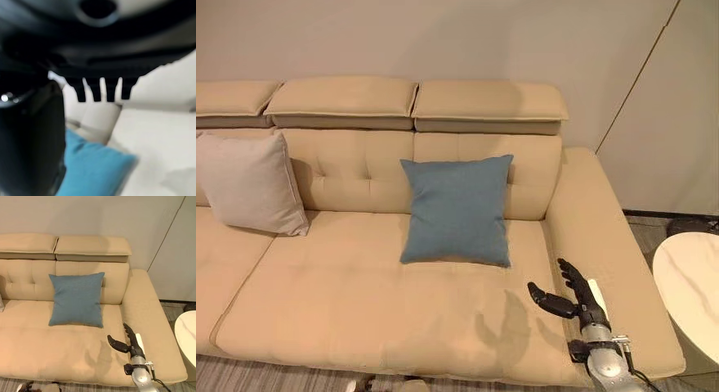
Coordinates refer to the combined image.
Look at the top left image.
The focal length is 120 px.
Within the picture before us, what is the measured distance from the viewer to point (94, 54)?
0.192 ft

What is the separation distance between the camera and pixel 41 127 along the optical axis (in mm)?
59

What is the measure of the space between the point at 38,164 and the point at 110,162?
0.347 m

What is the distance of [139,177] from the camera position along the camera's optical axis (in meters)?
0.350

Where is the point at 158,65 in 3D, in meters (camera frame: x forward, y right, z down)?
(0.074, 0.037, -0.020)

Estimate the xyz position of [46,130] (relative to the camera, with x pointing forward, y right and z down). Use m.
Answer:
(0.062, -0.025, 0.016)

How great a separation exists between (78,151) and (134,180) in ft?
0.664

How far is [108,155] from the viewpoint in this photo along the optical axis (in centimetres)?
38.1

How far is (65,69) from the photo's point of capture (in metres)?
0.073

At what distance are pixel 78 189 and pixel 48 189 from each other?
0.370 m

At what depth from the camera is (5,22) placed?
49 mm

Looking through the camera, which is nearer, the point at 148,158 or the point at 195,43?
the point at 195,43

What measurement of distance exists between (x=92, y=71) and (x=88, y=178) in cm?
39.0

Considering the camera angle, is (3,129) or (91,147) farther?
(91,147)

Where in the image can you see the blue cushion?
(93, 167)

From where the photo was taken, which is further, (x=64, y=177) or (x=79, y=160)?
(x=79, y=160)

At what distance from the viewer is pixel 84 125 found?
0.670 meters

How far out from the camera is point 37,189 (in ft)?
0.223
